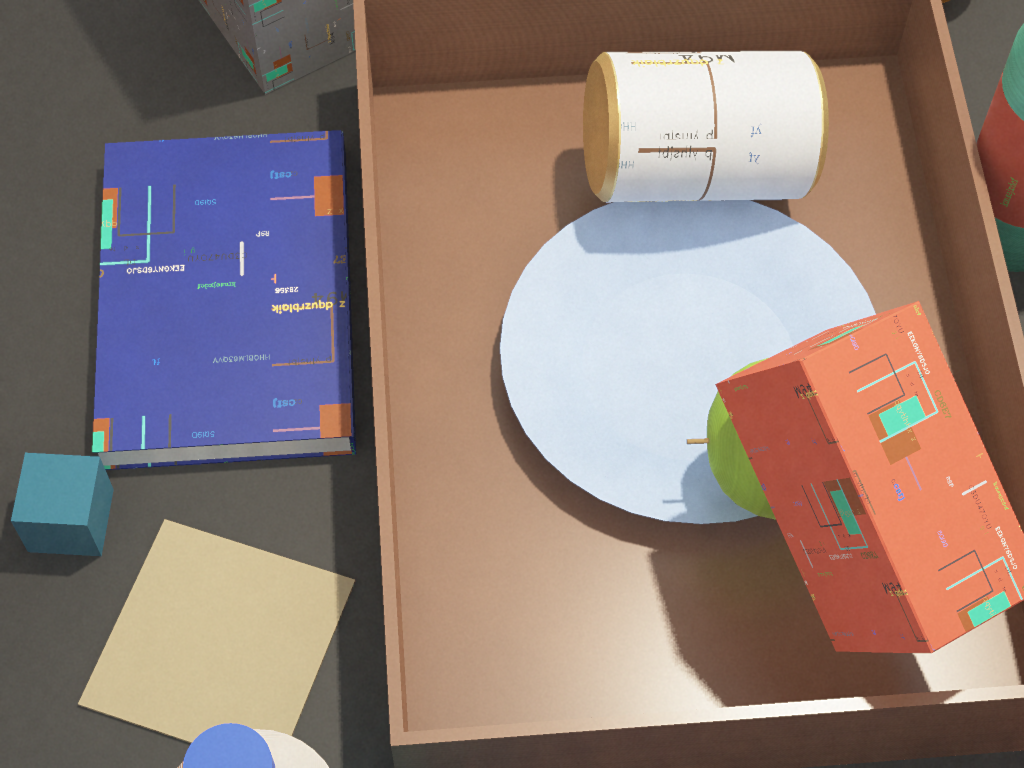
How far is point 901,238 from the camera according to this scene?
976 millimetres

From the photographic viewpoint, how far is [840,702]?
779 millimetres

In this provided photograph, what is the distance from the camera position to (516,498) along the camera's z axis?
904mm

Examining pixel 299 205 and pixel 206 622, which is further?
pixel 299 205

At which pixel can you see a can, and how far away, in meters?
(704, 126), 0.907 meters

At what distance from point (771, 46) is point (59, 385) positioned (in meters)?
0.419

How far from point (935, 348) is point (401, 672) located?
26.2 centimetres

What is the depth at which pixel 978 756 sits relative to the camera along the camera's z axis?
0.845 metres

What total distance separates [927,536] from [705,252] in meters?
0.260

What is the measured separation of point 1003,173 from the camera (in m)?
0.911

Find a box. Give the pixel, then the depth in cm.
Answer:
(880, 484), 74.1 cm

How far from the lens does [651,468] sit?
2.960ft

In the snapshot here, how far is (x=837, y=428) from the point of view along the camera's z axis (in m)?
0.738

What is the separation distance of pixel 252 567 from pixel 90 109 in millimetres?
291

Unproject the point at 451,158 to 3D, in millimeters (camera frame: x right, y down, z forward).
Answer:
(-32, -120, 1000)

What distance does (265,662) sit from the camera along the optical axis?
0.864 metres

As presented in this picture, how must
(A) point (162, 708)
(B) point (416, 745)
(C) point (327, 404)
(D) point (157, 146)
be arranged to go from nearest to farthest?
1. (B) point (416, 745)
2. (A) point (162, 708)
3. (C) point (327, 404)
4. (D) point (157, 146)

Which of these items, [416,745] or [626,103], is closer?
[416,745]

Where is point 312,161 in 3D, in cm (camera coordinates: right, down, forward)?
(-10.4, -11.6, 97.9)
